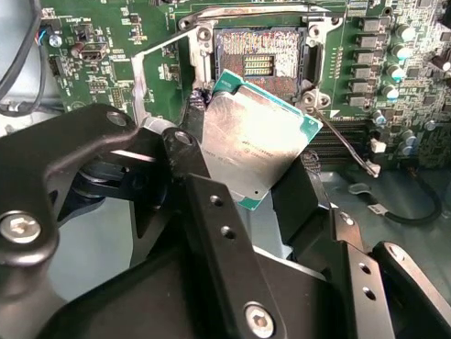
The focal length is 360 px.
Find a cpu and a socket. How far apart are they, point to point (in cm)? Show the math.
Cpu: at (255, 133), depth ≈ 14.3 cm
Socket: at (259, 59), depth ≈ 24.1 cm
Offset in the image plane ≈ 5.9 cm
Depth offset = 24.1 - 14.3 = 9.8 cm
Distance = √(offset in the image plane² + depth offset²) = √(5.9² + 9.8²) = 11.4 cm
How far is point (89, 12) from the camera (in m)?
0.228
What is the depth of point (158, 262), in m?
0.074
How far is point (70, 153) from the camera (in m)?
0.087
